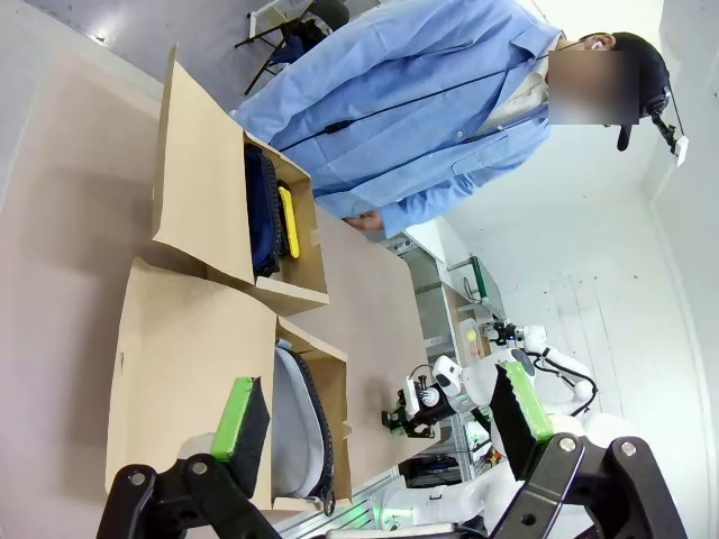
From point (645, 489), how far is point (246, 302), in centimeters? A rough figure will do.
45 cm
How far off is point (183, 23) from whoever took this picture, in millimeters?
1800 mm
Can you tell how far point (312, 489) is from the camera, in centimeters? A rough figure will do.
44 cm
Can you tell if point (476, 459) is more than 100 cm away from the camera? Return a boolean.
True
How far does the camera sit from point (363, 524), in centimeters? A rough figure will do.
91 cm
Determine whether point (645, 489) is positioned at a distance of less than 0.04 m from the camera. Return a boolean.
False
